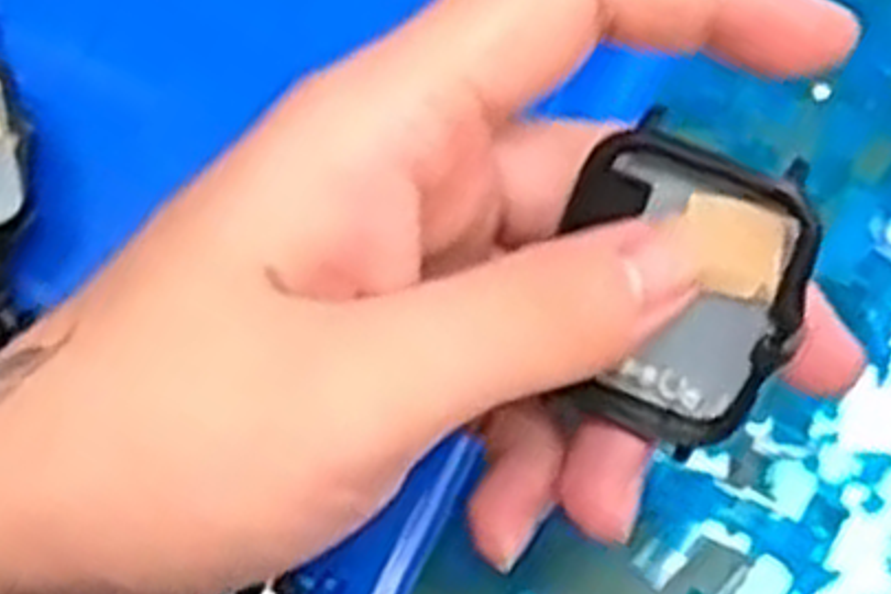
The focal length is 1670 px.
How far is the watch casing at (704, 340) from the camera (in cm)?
26.0
